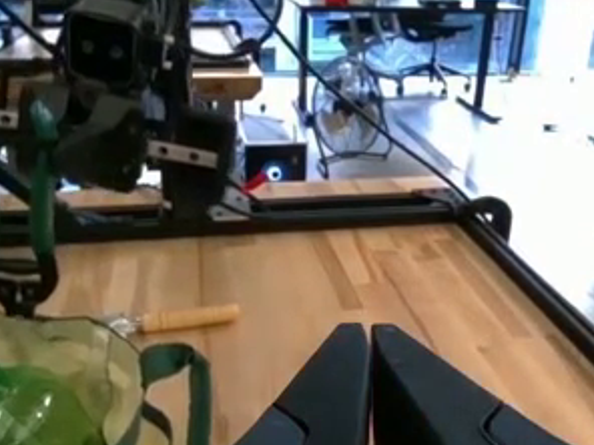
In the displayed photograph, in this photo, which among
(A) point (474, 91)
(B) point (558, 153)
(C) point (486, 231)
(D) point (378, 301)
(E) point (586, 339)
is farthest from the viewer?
(A) point (474, 91)

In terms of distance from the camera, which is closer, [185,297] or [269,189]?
[185,297]

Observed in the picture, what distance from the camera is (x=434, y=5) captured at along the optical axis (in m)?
4.025

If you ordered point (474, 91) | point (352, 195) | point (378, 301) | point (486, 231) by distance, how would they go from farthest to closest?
1. point (474, 91)
2. point (352, 195)
3. point (486, 231)
4. point (378, 301)

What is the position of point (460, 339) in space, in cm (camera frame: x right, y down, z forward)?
(15.9, 11.4, 62.5)

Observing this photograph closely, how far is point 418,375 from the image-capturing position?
8.3cm

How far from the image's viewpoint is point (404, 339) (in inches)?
3.83

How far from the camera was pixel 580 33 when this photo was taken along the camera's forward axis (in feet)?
15.454

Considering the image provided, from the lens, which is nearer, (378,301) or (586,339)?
(586,339)

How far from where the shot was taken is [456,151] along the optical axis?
12.096 feet

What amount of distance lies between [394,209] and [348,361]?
79.8 centimetres

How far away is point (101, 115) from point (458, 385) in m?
0.351

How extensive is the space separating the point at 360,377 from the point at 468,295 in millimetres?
649

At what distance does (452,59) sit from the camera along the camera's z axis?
4.612 m

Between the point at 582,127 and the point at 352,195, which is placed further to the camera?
the point at 582,127

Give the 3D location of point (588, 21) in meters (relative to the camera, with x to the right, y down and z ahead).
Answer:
(2.101, -1.446, 4.673)

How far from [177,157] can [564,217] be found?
278.8cm

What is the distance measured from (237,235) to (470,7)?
3.760 metres

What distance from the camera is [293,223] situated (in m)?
0.842

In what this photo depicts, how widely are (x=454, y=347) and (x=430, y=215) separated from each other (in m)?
0.293

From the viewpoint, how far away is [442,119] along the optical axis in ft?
14.078

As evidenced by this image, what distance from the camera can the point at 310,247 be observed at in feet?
2.621

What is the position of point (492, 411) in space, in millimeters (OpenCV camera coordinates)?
(22, 21, 72)
